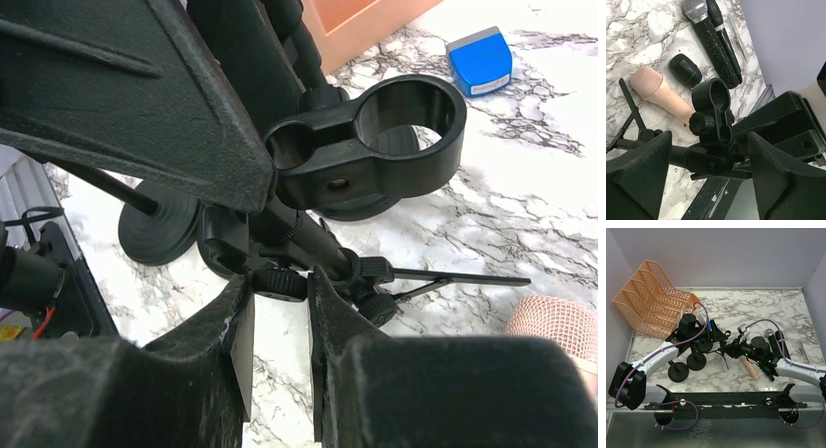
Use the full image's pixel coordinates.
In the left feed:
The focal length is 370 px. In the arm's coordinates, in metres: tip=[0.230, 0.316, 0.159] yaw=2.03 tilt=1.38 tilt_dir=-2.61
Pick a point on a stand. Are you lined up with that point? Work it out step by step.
Stand: at (280, 280)
Going straight down, the gripper lands at: (287, 274)
Error right in the picture ≈ 0.005 m
Error up in the picture ≈ -0.009 m
Picture right, in the arm's axes = (cos(yaw), sin(yaw)) = (cos(2.03), sin(2.03)) = (-0.443, 0.896)
Picture up, in the arm's axes = (-sin(yaw), cos(yaw)) = (-0.896, -0.443)
Move = error right * picture right + error up * picture up = 0.005 * (-0.443, 0.896) + (-0.009) * (-0.896, -0.443) = (0.006, 0.008) m
Target = tip + move = (0.230, 0.316) + (0.006, 0.008) = (0.236, 0.324) m
Distance to move = sqrt(0.006^2 + 0.008^2) = 0.010 m
Lined up (within 0.02 m)? 0.010 < 0.02, so yes
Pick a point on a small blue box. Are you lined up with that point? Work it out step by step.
Small blue box: at (478, 61)
Going straight down, the gripper lands at: (287, 274)
Error right in the picture ≈ 0.120 m
Error up in the picture ≈ 0.206 m
Picture right, in the arm's axes = (cos(yaw), sin(yaw)) = (cos(2.03), sin(2.03)) = (-0.443, 0.896)
Picture up, in the arm's axes = (-sin(yaw), cos(yaw)) = (-0.896, -0.443)
Move = error right * picture right + error up * picture up = 0.120 * (-0.443, 0.896) + 0.206 * (-0.896, -0.443) = (-0.238, 0.016) m
Target = tip + move = (0.230, 0.316) + (-0.238, 0.016) = (-0.008, 0.332) m
Distance to move = sqrt((-0.238)^2 + 0.016^2) = 0.239 m
Lined up (within 0.02 m)? 0.239 >= 0.02, so no
